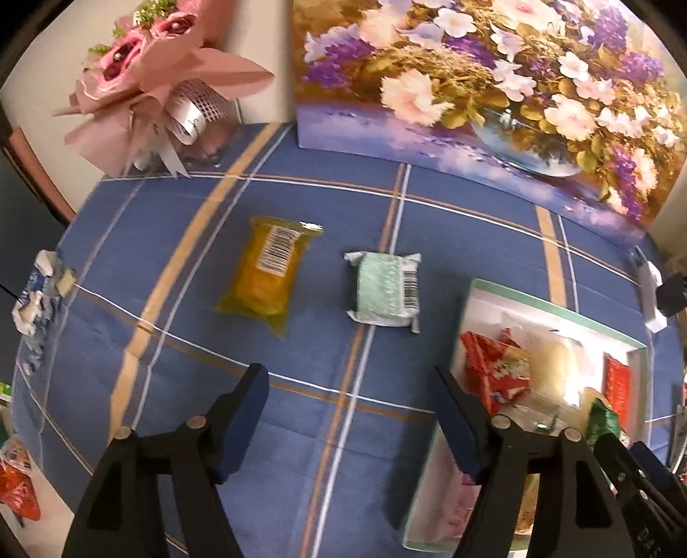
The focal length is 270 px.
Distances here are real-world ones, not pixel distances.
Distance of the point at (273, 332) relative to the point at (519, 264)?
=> about 27.1 cm
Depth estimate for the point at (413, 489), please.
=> about 16.4 cm
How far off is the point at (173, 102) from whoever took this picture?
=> about 21.3 cm
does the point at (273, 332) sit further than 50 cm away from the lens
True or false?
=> false
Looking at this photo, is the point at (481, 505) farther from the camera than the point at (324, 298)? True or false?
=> false
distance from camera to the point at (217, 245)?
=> about 28.4 cm
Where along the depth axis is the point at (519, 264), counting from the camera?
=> about 26.1 cm
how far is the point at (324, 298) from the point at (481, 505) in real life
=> about 21.7 cm
